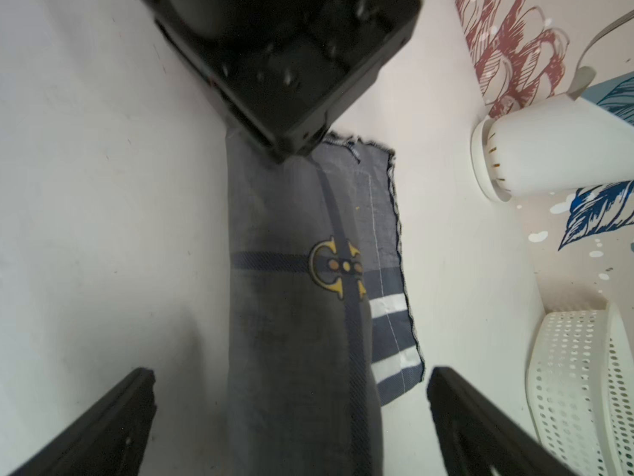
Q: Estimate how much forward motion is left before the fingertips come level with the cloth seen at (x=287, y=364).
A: ~2.0cm.
